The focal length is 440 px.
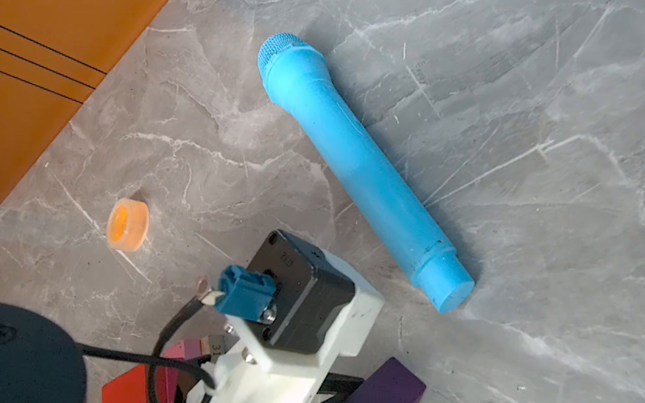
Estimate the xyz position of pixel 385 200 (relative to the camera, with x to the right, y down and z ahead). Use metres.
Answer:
(0.038, -0.001, 0.255)

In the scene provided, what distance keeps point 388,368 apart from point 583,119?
0.561 feet

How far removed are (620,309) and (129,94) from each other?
0.588 meters

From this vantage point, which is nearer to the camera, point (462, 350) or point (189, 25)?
point (462, 350)

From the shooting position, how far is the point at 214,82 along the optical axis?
478mm

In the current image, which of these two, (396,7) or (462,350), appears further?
(396,7)

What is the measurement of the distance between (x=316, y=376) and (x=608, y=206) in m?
0.157

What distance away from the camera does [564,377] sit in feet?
0.642

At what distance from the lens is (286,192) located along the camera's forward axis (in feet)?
1.198

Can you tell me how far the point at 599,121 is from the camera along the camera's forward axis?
20.9 centimetres

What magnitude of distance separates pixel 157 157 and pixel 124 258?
0.108m

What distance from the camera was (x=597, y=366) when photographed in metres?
0.187

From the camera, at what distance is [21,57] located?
0.678 metres

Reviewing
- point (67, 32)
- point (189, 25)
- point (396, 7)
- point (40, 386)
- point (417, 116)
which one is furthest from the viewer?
point (67, 32)

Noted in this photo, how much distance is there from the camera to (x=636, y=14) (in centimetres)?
20.8

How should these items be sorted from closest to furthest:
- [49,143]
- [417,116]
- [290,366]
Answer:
1. [290,366]
2. [417,116]
3. [49,143]

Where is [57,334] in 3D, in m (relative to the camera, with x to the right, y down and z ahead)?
(-0.069, 0.033, 0.131)

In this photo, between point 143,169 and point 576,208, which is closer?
point 576,208

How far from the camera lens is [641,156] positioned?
0.192 metres

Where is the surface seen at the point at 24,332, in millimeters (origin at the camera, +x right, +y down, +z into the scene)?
(-75, 32, 129)

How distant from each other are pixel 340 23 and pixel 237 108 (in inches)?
5.11

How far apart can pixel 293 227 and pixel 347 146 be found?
9.4 cm

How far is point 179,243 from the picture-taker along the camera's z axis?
45.7cm
